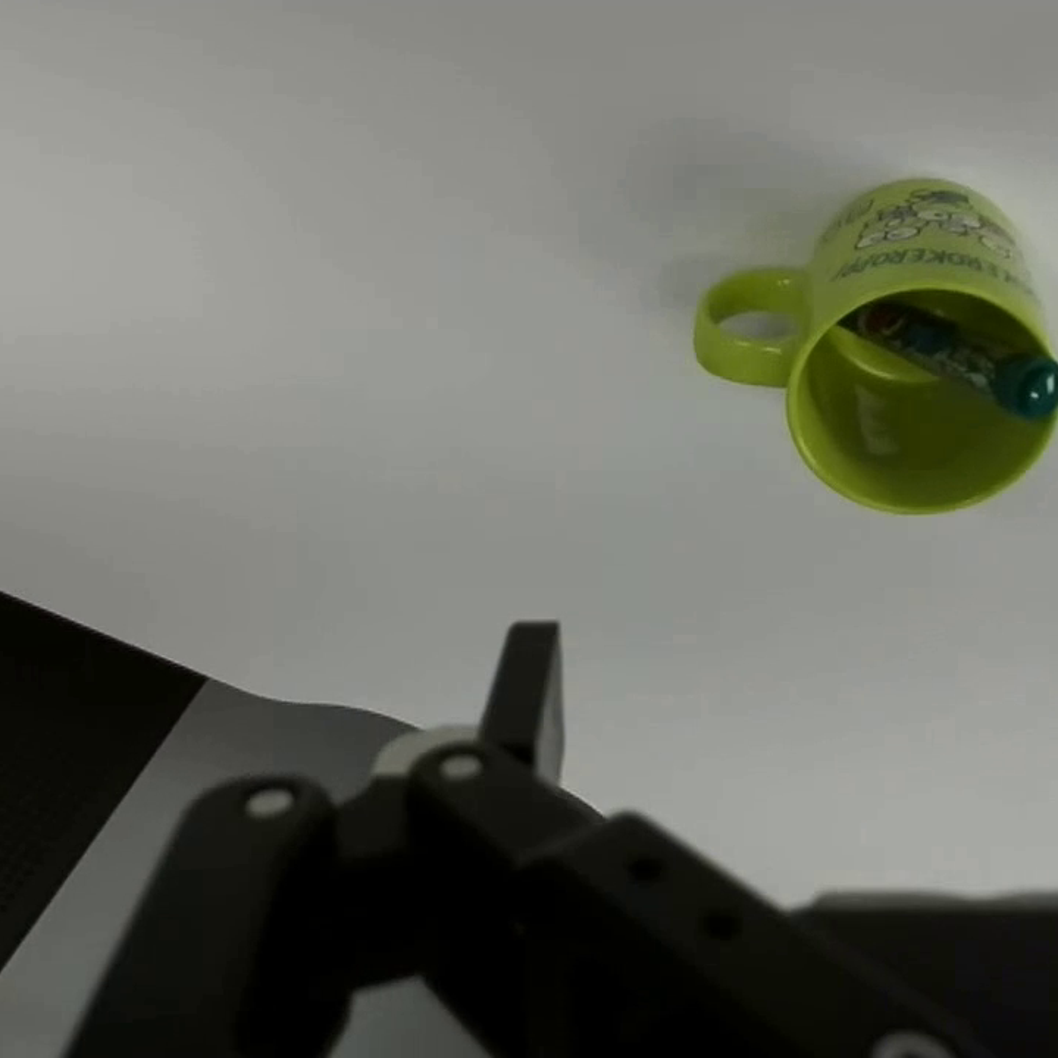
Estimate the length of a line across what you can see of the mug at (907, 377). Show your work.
Physical size ≈ 11.1 cm
Edges: (821, 237), (982, 500)
Size in pixels = √((982 - 821)² + (500 - 237)²) = 308 px
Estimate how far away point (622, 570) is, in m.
0.530
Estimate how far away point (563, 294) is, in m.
0.444
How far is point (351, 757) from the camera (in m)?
1.003
